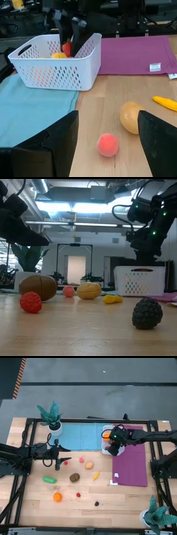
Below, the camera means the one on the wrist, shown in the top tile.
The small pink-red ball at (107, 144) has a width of 3.0 cm.
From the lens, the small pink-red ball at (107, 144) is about 21.7 cm away.
